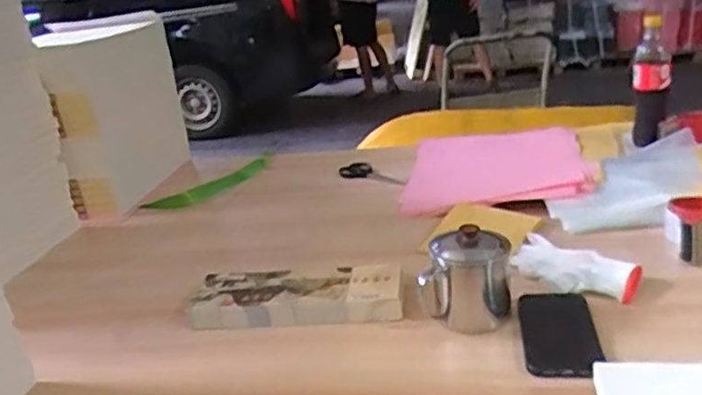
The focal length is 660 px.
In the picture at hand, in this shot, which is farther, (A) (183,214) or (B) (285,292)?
(A) (183,214)

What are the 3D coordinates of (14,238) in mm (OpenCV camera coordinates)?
(-505, 62, 988)

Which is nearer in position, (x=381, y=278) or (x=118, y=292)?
(x=381, y=278)

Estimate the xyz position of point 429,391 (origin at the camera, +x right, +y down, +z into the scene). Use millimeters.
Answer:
(78, 193, 658)

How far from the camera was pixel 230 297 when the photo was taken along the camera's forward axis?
827mm

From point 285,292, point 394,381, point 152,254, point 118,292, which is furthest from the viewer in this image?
point 152,254

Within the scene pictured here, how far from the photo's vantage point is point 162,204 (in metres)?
1.275

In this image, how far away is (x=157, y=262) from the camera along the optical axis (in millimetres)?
1032

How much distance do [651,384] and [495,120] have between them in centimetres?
157.4

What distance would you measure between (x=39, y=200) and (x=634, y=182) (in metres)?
0.997

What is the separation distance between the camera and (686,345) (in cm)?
68.5

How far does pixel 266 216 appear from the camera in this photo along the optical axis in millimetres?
1123

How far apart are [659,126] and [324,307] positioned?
754mm

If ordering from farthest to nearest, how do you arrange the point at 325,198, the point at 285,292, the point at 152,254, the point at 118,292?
the point at 325,198, the point at 152,254, the point at 118,292, the point at 285,292

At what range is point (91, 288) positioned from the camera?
96.3 cm

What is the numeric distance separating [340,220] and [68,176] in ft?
1.714

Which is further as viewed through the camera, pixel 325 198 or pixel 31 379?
pixel 325 198

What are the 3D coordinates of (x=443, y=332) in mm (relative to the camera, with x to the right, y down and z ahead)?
(105, 154, 753)

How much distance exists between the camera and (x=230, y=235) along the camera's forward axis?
42.27 inches

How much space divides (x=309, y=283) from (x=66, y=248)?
1.698 feet

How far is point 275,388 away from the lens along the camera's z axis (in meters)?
0.685

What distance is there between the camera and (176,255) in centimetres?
105.2

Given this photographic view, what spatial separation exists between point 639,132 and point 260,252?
726 millimetres
